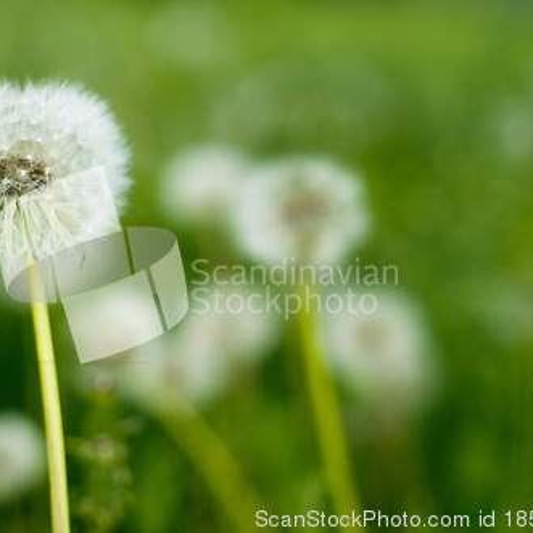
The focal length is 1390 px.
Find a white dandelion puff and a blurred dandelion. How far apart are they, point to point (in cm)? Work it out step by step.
White dandelion puff: at (10, 168), depth: about 29.7 cm
Blurred dandelion: at (311, 237), depth: about 43.6 cm
Offset in the image plane: about 7.7 cm
Depth offset = 43.6 - 29.7 = 13.9 cm
Straight-line distance = sqrt(offset in the image plane^2 + depth offset^2) = sqrt(7.7^2 + 13.9^2) = 15.9 cm
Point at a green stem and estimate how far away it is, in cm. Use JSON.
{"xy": [327, 414], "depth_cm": 39.7}
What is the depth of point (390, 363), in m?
0.52
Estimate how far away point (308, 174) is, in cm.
45.2
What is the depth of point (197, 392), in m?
0.47
